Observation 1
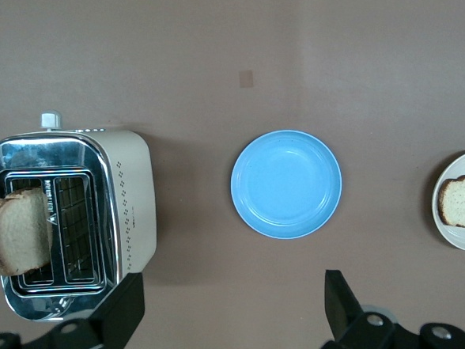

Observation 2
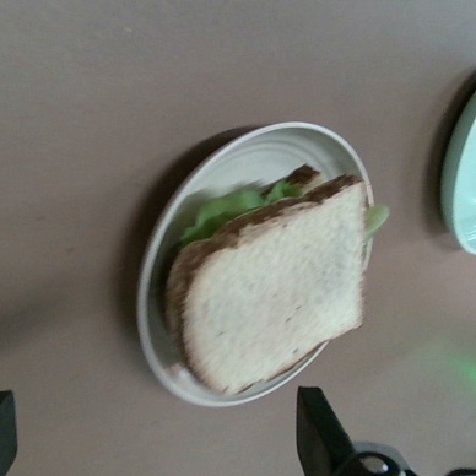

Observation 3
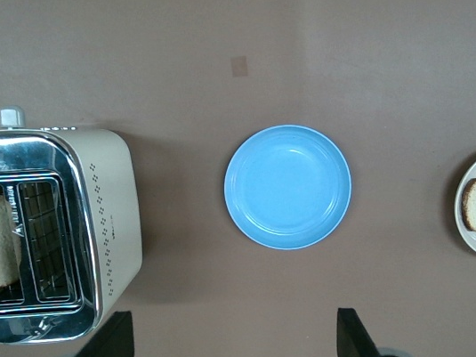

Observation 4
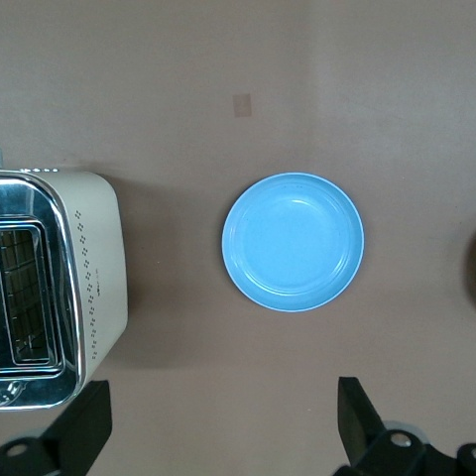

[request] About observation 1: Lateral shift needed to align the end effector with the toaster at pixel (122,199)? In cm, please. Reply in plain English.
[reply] The left/right gap between the gripper fingers and the toaster at pixel (122,199) measures 16.7 cm to the left.
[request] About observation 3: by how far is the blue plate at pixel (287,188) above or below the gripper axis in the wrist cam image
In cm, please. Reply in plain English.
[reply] In the wrist view, the vertical jog that puts the tool tip in line with the blue plate at pixel (287,188) is 2.6 cm up.
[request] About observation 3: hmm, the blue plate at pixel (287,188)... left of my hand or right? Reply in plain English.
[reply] The blue plate at pixel (287,188) is positioned to the gripper's right.
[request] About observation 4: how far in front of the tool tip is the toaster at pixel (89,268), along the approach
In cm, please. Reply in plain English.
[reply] For the fingertips to be even with the toaster at pixel (89,268), the arm must advance 24.8 cm.
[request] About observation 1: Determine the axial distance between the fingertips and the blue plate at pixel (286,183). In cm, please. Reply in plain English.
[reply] The approach-axis offset between the TCP and the blue plate at pixel (286,183) is 39.6 cm.
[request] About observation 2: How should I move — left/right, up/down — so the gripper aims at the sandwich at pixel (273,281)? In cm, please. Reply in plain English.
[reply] The planar move that aligns the end effector with the sandwich at pixel (273,281) is 6.0 cm to the right and 1.6 cm up.
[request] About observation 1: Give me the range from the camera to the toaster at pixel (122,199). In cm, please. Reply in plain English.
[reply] The toaster at pixel (122,199) has a depth from the camera of 40.7 cm.
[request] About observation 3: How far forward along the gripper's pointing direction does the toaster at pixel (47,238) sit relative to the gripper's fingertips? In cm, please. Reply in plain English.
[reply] The forward distance from the fingertips along the gripper's axis to the toaster at pixel (47,238) is 22.9 cm.
